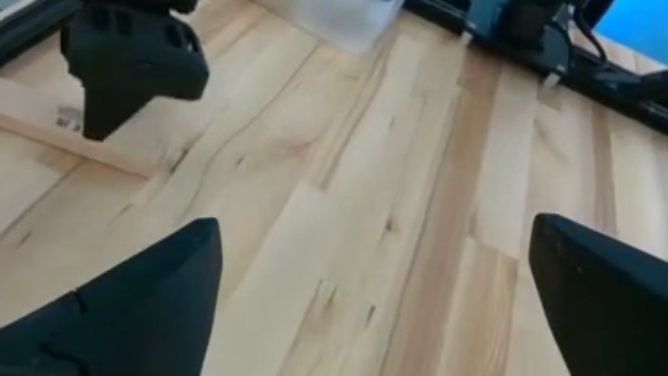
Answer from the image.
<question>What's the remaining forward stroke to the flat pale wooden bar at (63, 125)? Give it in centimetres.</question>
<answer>26.7 centimeters</answer>
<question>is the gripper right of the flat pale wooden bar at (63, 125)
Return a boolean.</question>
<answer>true</answer>
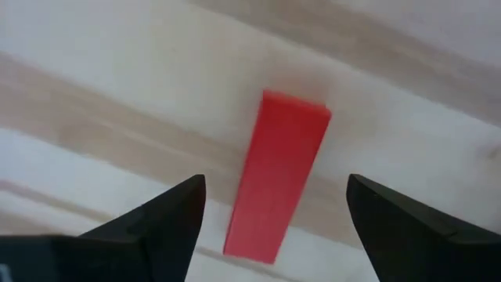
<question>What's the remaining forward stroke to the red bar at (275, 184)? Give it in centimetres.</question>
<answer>1.3 centimeters</answer>
